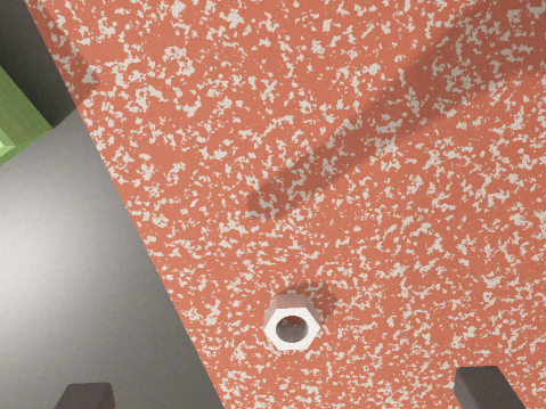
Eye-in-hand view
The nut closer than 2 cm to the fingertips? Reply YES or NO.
NO.

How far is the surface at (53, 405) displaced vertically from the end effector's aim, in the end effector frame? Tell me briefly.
About 5.0 cm down.

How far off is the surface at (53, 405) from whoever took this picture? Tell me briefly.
Around 16.6 cm.

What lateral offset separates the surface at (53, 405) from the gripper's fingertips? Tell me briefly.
Around 8.4 cm to the left.

